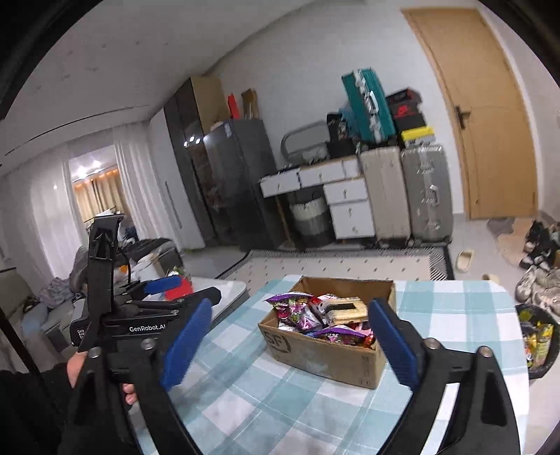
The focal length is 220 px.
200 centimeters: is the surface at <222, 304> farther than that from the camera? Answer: no
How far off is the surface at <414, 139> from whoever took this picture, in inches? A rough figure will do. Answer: approximately 52 inches
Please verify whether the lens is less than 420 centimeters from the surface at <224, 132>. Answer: yes
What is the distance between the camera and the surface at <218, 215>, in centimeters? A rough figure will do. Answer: approximately 274 centimeters
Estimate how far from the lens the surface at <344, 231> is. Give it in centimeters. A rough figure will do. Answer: approximately 185 centimeters
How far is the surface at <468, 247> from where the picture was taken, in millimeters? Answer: approximately 1204 millimeters
